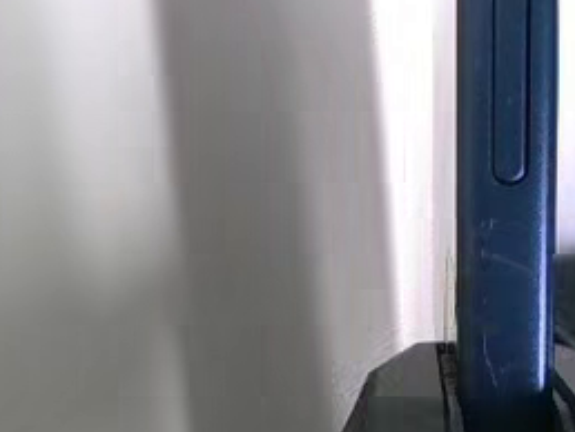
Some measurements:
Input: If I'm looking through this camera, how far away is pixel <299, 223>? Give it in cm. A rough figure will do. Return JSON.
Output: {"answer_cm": 15}
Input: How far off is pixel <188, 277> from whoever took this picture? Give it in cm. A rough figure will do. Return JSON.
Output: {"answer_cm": 13}
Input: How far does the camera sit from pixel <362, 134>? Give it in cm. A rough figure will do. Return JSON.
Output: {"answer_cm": 16}
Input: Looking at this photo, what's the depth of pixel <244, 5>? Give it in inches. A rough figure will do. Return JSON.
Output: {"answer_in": 6}
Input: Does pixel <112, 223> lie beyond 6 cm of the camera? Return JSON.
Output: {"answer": true}
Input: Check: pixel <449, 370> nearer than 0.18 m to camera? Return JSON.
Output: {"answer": true}
